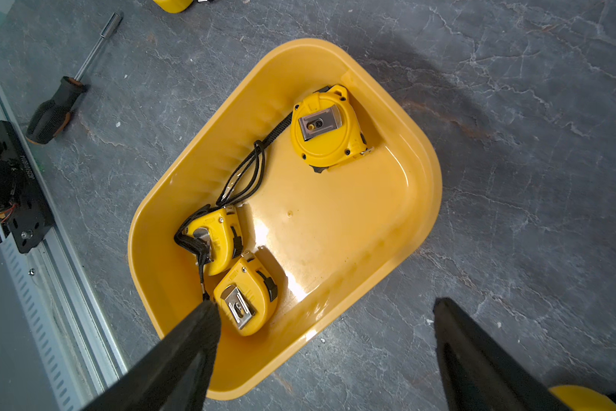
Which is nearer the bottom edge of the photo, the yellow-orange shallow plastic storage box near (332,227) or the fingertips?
The fingertips are closer to the bottom edge than the yellow-orange shallow plastic storage box near (332,227).
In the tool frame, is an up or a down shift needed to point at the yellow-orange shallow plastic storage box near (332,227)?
In gripper coordinates, pointing straight at the yellow-orange shallow plastic storage box near (332,227) requires the gripper to move down.
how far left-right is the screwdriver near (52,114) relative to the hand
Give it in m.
Around 0.359 m left.
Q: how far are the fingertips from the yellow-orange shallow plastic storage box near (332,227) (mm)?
The fingertips are 135 mm from the yellow-orange shallow plastic storage box near (332,227).
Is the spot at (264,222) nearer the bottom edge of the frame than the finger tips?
No.
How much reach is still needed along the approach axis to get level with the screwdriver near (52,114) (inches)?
About 10.5 in, forward only.
